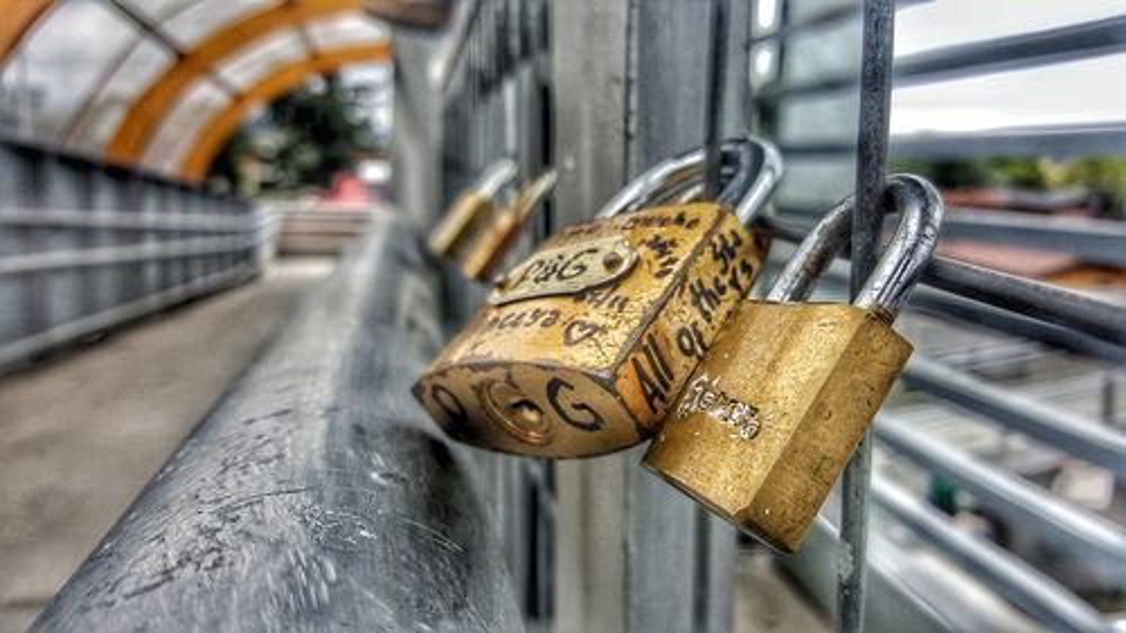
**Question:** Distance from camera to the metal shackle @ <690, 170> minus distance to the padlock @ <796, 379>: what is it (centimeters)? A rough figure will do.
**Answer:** 8

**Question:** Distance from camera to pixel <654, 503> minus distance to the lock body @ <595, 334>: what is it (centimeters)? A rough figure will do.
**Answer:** 10

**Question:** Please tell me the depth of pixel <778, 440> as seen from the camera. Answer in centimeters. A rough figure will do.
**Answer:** 20

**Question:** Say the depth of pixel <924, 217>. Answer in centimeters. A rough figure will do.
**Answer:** 21

